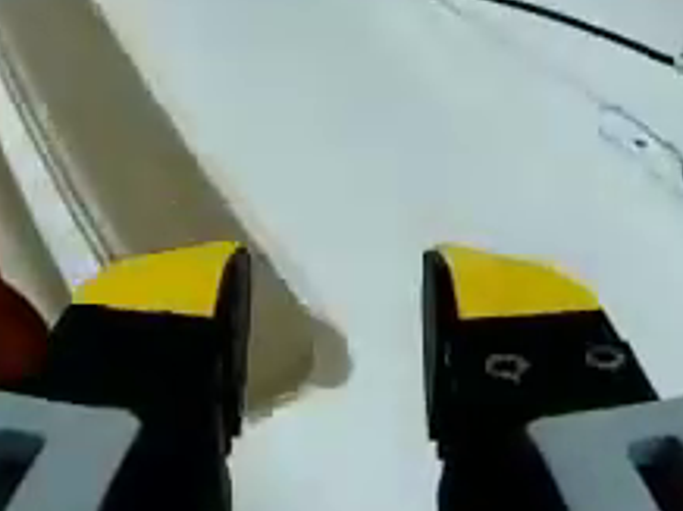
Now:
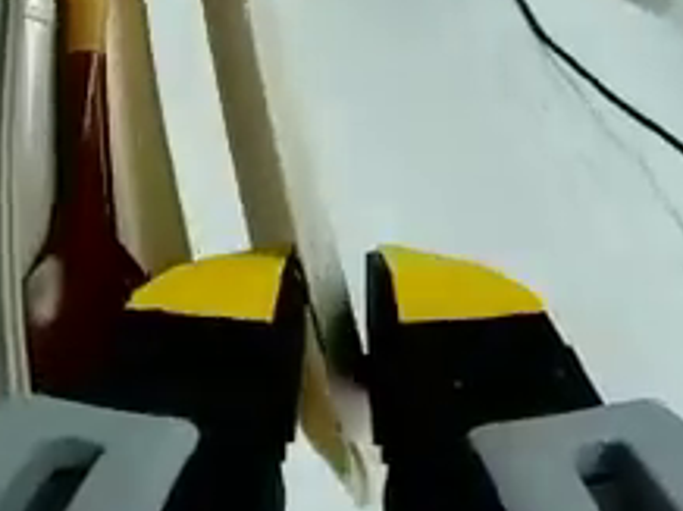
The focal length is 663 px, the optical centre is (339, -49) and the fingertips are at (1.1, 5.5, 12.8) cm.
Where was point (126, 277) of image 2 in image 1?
[21, 305]
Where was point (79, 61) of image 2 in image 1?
out of view
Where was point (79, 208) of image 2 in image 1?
out of view
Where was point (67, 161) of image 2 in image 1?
out of view
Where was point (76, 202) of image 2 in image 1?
out of view
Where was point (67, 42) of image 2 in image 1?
out of view
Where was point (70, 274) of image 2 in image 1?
out of view
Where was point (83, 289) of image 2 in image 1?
out of view
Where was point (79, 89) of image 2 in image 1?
out of view
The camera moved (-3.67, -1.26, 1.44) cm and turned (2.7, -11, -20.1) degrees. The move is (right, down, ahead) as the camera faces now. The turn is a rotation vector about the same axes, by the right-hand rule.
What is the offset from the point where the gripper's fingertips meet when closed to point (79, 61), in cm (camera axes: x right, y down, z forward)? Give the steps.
Same point in image 1: out of view, so can't triangulate
Depth ≈ 20.4 cm
Right of the camera ≈ -8.5 cm
Down from the camera ≈ 3.6 cm
Offset = (right, down, depth) − fingertips = (-8.5, 3.6, 20.4) − (1.1, 5.5, 12.8) = (-9.6, -1.9, 7.6) cm
Between the fingers? no
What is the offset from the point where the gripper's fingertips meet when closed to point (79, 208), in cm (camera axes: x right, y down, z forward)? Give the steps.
Same point in image 1: out of view, so can't triangulate
Depth ≈ 16.3 cm
Right of the camera ≈ -7.1 cm
Down from the camera ≈ 7.1 cm
Offset = (right, down, depth) − fingertips = (-7.1, 7.1, 16.3) − (1.1, 5.5, 12.8) = (-8.2, 1.6, 3.5) cm
Between the fingers? no
